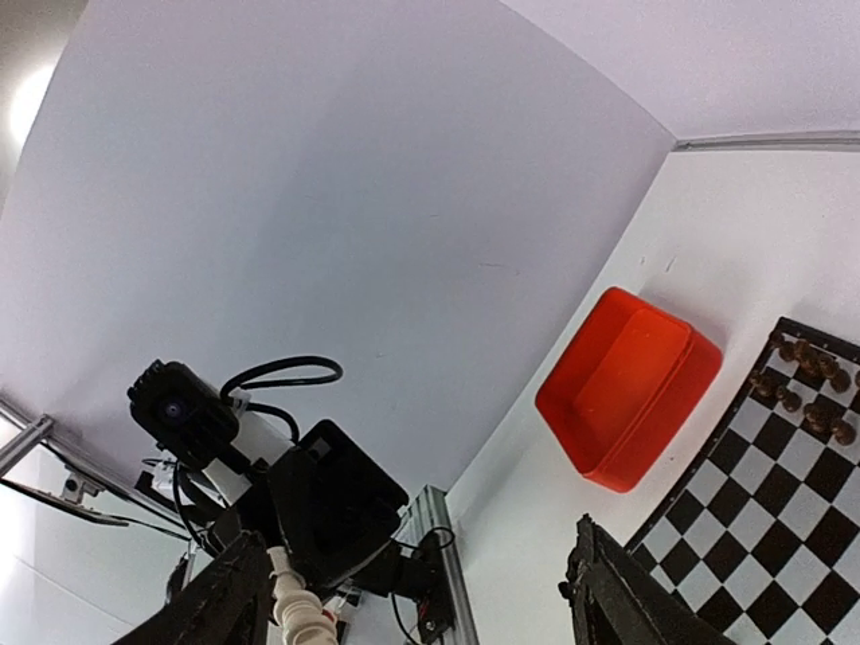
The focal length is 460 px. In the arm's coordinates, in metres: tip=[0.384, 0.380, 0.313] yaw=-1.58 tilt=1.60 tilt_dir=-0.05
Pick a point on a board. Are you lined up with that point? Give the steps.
Board: at (750, 540)
Spot straight below the gripper: (824, 640)
Gap right in the picture: about -0.009 m
Gap up in the picture: about 0.103 m
Picture right, in the arm's axes = (cos(yaw), sin(yaw)) = (cos(-1.58), sin(-1.58)) = (-0.009, -1.000)
Picture up, in the arm's axes = (-sin(yaw), cos(yaw)) = (1.000, -0.009)
Move = gap right * picture right + gap up * picture up = -0.009 * (-0.009, -1.000) + 0.103 * (1.000, -0.009) = (0.103, 0.008) m
New position = tip + move = (0.384, 0.380) + (0.103, 0.008) = (0.487, 0.388) m
Distance to move = sqrt(0.103^2 + 0.008^2) = 0.103 m
Lined up (within 0.02 m)? 0.103 >= 0.02, so no
